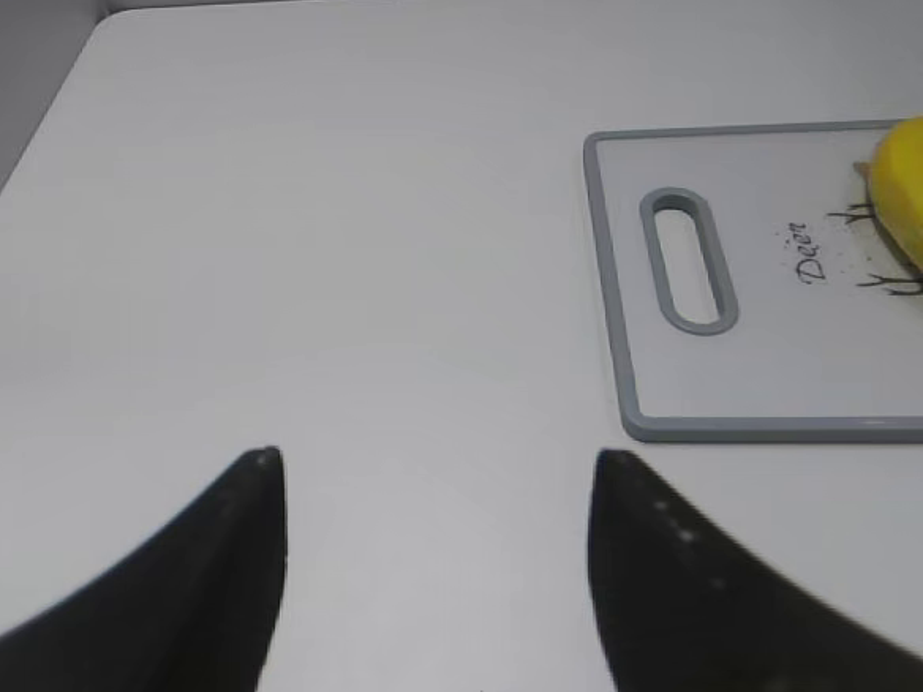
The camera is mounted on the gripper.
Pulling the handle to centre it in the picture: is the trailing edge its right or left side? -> right
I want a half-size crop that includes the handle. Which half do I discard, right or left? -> left
